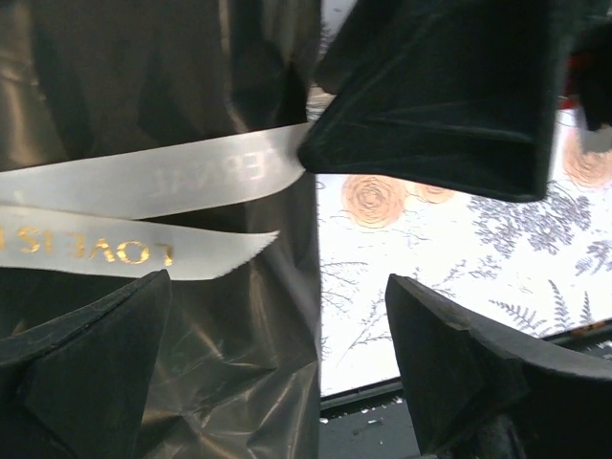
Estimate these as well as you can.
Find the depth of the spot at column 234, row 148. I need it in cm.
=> It's roughly 15.1 cm from the lens.
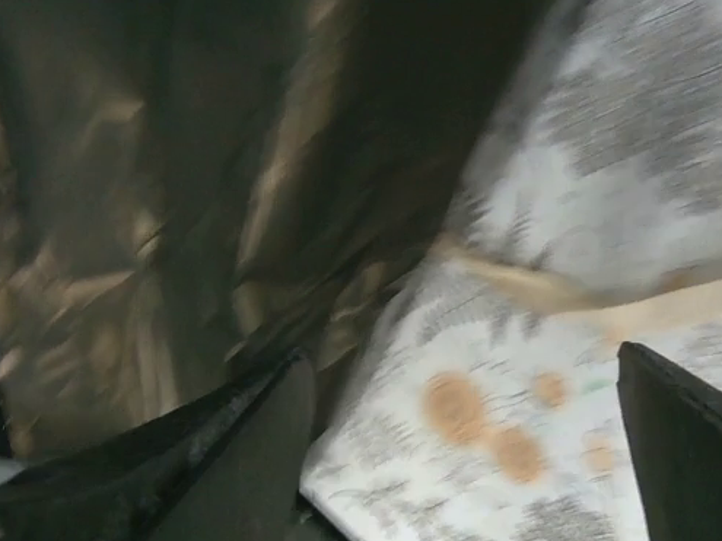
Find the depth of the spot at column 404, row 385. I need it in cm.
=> It's roughly 34.7 cm from the lens.
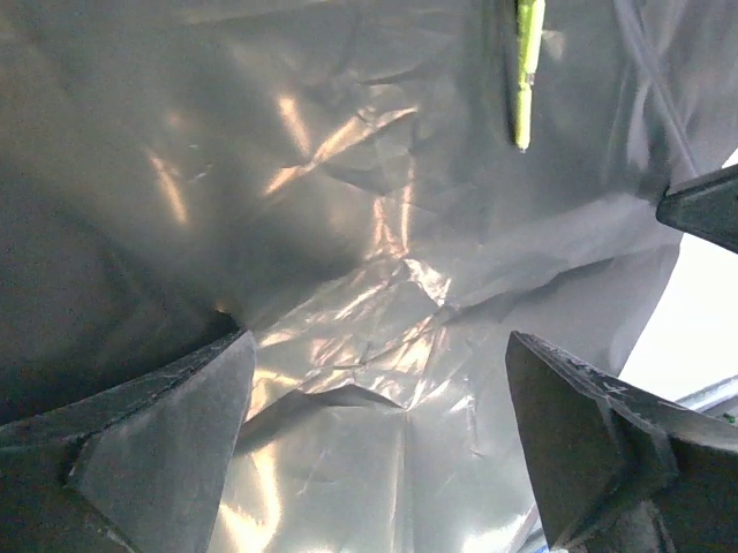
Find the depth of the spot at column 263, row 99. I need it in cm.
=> It's roughly 13.5 cm from the lens.
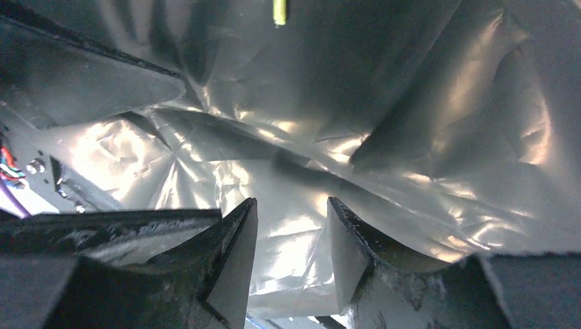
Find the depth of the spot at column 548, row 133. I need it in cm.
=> It's roughly 11.1 cm from the lens.
